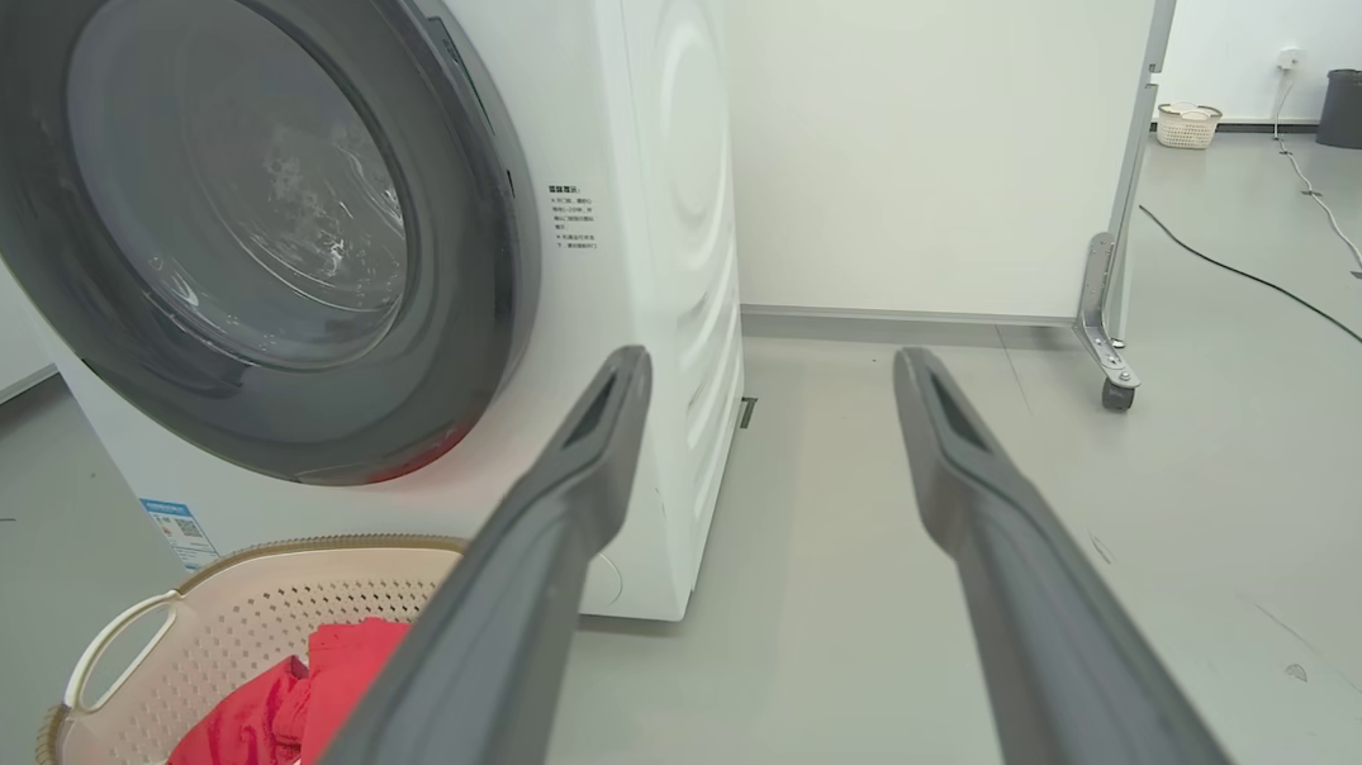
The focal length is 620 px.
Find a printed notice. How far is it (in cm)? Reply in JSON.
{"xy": [570, 203], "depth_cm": 40.3}
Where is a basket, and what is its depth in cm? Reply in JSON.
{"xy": [283, 589], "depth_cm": 55.1}
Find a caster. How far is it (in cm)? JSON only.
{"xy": [1116, 395], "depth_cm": 84.3}
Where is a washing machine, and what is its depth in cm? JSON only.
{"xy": [333, 72], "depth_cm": 36.9}
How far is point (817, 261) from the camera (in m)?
1.026
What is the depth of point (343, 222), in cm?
46.7
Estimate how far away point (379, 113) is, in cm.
36.9
